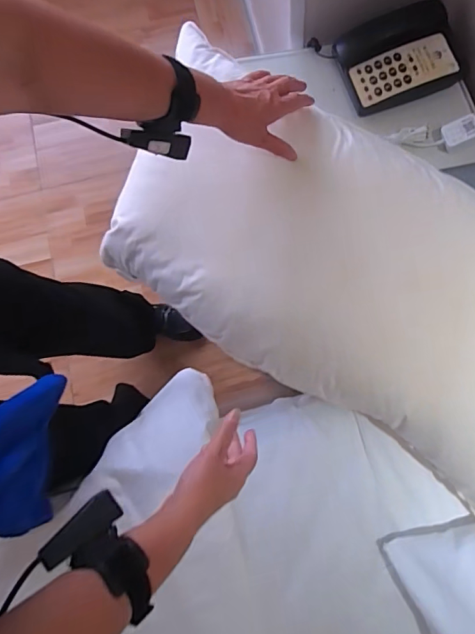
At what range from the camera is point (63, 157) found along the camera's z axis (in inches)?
58.89

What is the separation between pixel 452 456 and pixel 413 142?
0.52 metres

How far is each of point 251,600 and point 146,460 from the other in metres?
0.26

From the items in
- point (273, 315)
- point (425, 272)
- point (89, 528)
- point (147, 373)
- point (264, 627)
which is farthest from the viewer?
point (147, 373)

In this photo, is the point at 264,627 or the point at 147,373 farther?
the point at 147,373

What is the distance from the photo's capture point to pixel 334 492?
0.70 meters

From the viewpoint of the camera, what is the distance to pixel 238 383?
1.29 metres

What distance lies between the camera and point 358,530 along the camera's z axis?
695 mm

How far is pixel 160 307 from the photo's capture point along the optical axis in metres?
1.28

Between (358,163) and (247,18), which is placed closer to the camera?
(358,163)

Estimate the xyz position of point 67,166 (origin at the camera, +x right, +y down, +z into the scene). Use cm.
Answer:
(-55.1, -51.6, 148.8)

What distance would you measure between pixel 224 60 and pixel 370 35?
0.914ft

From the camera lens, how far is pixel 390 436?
2.308 feet

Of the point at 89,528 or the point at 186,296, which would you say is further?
the point at 186,296

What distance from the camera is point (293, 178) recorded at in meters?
0.57

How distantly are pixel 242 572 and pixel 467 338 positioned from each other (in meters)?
0.47

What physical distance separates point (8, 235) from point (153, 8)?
94.0 centimetres

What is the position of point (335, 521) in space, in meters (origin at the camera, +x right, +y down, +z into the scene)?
(0.159, 0.307, 0.694)

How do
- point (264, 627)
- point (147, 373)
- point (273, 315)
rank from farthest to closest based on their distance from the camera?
1. point (147, 373)
2. point (264, 627)
3. point (273, 315)

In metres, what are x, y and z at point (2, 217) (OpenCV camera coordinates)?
(-0.726, -0.333, 1.468)

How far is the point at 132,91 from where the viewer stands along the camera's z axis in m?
0.40

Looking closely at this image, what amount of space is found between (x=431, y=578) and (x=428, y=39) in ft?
2.84

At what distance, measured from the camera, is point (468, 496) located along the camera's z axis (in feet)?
2.06
